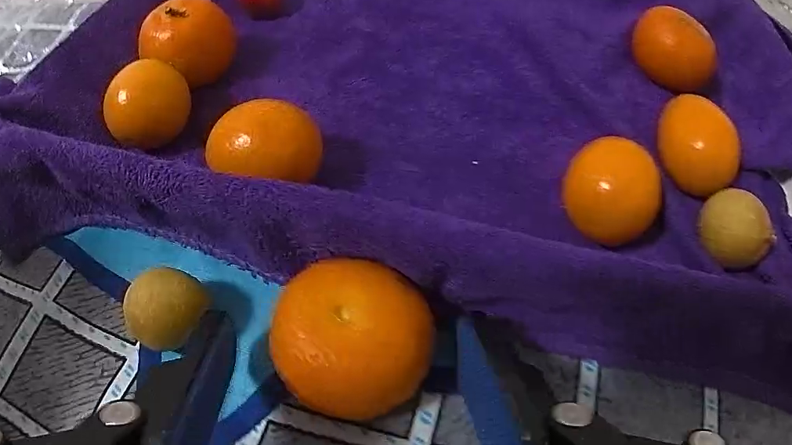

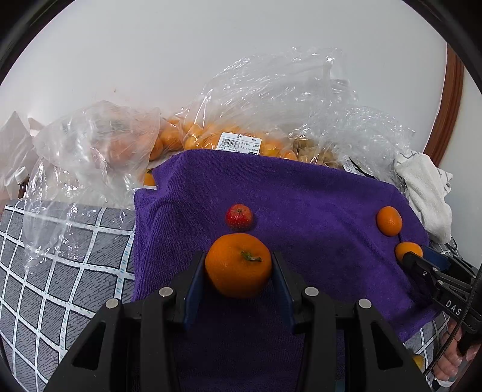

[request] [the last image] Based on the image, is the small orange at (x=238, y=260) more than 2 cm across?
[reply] Yes.
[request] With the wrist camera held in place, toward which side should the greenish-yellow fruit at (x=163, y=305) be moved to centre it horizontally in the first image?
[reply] right
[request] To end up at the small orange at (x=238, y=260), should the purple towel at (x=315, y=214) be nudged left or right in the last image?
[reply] left
